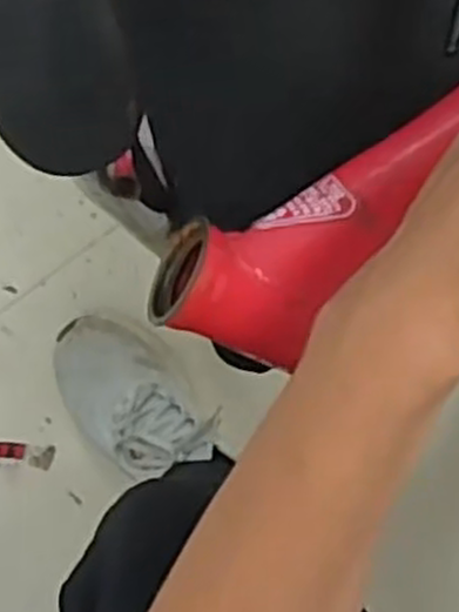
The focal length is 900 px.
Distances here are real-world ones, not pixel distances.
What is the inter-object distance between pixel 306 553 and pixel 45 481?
64.3 centimetres

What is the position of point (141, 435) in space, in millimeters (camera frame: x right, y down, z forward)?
(-77, 111, 793)

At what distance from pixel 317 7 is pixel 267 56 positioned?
0.03 m

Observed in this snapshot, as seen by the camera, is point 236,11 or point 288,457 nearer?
point 288,457

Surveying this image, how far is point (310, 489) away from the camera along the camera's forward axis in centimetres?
28.4

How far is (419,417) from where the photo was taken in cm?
27.8

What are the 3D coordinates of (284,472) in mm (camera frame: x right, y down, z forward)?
(17, 51, 288)

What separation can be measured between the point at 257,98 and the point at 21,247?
1.636 feet

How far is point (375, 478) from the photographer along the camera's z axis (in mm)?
288

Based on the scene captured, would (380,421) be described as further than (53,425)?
No

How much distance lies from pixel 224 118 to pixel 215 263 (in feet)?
0.31

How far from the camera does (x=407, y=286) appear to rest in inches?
11.02

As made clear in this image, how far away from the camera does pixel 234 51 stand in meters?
0.41

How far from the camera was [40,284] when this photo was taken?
870 millimetres

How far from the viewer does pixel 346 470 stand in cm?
28.2

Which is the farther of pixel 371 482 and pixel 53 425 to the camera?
pixel 53 425

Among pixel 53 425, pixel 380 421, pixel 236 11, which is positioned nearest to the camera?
pixel 380 421

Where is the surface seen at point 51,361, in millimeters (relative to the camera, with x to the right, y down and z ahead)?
(-174, 53, 880)

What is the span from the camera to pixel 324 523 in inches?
11.34

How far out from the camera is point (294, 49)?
41.4cm

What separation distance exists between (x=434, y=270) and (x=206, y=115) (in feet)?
0.59

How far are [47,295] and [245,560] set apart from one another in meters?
0.61

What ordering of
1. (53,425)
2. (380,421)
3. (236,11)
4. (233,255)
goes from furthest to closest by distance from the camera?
(53,425)
(236,11)
(233,255)
(380,421)
